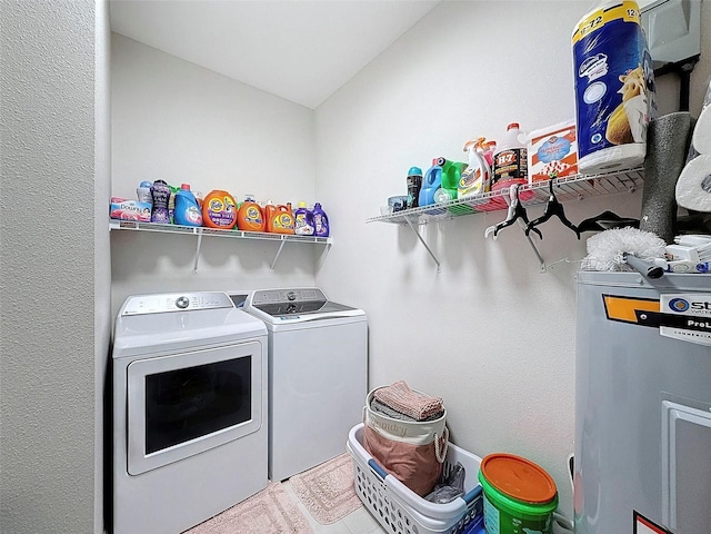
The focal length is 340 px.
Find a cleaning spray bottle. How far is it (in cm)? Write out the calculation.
Location: (474, 170)
Edges: (469, 196), (480, 137)
Span in pixels = √((480 − 469)² + (196 − 137)²) = 60 px
True span ≈ 25.8 cm
Depth = focal length × true span ÷ span in pixels = 340 × 25.8 ÷ 60 = 146.2 cm
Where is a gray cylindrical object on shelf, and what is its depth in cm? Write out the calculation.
Location: (664, 172)
Edges: (656, 234), (672, 114)
Span in pixels = √((672 − 656)² + (234 − 114)²) = 121 px
True span ≈ 35.9 cm
Depth = focal length × true span ÷ span in pixels = 340 × 35.9 ÷ 121 = 100.9 cm
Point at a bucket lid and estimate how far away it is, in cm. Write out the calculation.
Location: (518, 477)
Edges: (481, 461), (554, 494)
Span in pixels = √((554 − 481)² + (494 − 461)²) = 80 px
True span ≈ 32.3 cm
Depth = focal length × true span ÷ span in pixels = 340 × 32.3 ÷ 80 = 137.3 cm
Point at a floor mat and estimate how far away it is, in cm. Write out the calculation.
Location: (328, 490)
Edges: (310, 513), (352, 460)
Span in pixels = √((352 − 310)² + (513 − 460)²) = 68 px
True span ≈ 36.8 cm
Depth = focal length × true span ÷ span in pixels = 340 × 36.8 ÷ 68 = 184.0 cm
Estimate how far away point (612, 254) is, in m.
0.937
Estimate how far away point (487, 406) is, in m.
1.640
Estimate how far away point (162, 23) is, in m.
2.000
